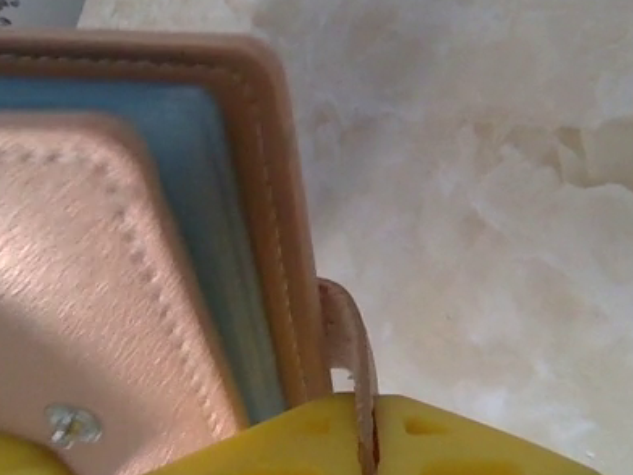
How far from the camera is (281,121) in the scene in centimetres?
7.0

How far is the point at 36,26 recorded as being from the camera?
613 millimetres

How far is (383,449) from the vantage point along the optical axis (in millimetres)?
75

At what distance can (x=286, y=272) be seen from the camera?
0.269 ft

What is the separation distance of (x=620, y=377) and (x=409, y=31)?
0.171 meters

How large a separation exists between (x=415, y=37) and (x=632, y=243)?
134 millimetres

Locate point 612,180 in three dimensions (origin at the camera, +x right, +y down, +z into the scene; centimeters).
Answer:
(9.9, -1.9, 20.6)

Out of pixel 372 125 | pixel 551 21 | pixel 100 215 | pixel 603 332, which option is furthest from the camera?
pixel 372 125

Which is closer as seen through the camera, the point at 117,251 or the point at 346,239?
the point at 117,251

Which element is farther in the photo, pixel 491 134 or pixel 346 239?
pixel 346 239

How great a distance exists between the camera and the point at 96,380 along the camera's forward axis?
3.41 inches

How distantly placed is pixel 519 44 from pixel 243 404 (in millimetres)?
203

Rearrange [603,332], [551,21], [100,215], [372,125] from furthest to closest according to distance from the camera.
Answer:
1. [372,125]
2. [551,21]
3. [603,332]
4. [100,215]

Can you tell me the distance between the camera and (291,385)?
9.4cm

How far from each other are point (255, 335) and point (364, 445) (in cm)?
2.0

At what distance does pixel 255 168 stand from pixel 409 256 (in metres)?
0.197

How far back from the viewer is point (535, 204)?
0.738 ft

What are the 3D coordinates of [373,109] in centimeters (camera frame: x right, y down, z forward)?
(2.7, -6.0, 29.1)

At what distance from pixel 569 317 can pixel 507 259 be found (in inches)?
1.21

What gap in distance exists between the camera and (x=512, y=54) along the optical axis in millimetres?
241

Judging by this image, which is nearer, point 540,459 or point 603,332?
point 540,459

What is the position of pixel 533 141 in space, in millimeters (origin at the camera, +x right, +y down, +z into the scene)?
(81, -36, 229)

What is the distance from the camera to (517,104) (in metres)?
0.236
